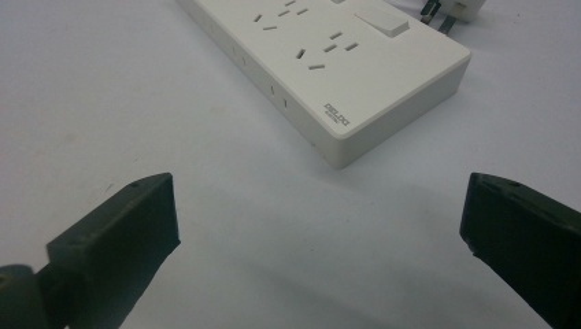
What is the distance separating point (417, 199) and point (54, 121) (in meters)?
0.213

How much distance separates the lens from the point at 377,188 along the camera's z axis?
0.136 meters

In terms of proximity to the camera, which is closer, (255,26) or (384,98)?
(384,98)

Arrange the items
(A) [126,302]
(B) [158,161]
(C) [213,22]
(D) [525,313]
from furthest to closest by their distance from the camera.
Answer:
(C) [213,22], (B) [158,161], (D) [525,313], (A) [126,302]

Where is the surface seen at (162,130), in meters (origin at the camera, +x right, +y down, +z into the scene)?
(-0.072, -0.019, 0.169)

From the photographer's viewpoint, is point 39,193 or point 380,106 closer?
point 380,106

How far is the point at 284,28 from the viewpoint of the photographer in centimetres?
17.1

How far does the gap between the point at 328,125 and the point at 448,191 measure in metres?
0.061

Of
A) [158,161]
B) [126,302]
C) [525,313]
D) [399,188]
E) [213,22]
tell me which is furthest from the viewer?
[213,22]

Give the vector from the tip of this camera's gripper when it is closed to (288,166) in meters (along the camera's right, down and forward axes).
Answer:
(-0.010, -0.005, 0.035)

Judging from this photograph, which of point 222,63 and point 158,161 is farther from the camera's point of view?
point 222,63

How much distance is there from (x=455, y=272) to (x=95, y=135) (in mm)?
196

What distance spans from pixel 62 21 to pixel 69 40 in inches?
1.41

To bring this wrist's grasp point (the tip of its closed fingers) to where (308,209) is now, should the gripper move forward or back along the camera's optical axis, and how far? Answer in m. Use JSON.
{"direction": "forward", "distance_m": 0.021}

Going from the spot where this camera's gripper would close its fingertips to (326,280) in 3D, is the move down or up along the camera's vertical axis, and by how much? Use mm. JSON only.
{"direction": "down", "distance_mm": 39}

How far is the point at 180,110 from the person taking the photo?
176 mm

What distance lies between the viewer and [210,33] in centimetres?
20.6

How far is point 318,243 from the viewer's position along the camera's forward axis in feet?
0.410

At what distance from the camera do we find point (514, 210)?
7.2 cm

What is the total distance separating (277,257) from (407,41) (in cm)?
12.5

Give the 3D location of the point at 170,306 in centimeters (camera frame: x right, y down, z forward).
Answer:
(-4.7, 5.6, 11.7)

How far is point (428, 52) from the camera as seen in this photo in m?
0.148

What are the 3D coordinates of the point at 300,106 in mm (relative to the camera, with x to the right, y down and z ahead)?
(5, -27, 142)

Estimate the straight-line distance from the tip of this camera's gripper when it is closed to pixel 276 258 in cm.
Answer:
3.7

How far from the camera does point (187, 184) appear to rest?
148 mm

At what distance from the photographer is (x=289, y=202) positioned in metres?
0.137

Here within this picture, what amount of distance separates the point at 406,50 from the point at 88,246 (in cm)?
15.4
